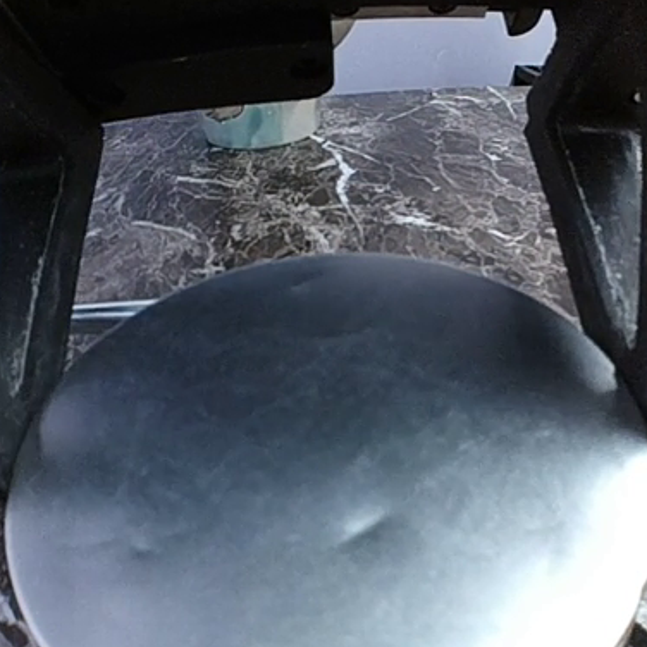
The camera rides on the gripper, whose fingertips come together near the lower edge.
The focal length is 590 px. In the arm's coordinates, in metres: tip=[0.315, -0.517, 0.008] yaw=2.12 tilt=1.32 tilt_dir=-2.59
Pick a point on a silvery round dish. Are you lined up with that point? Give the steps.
Silvery round dish: pixel (343, 491)
Spot straight below the gripper: (347, 633)
Offset right in the picture: about -0.001 m
Offset up in the picture: about -0.001 m
Picture right, in the arm's axes = (cos(yaw), sin(yaw)) = (cos(2.12), sin(2.12)) = (-0.522, 0.853)
Picture up, in the arm's axes = (-sin(yaw), cos(yaw)) = (-0.853, -0.522)
Move = offset right * picture right + offset up * picture up = -0.001 * (-0.522, 0.853) + (-0.001) * (-0.853, -0.522) = (0.001, 0.000) m
New position = tip + move = (0.315, -0.517) + (0.001, 0.000) = (0.316, -0.517) m
Length of the move = sqrt(0.001^2 + 0.000^2) = 0.001 m
Lined up (within 0.02 m)? 0.001 < 0.02, so yes
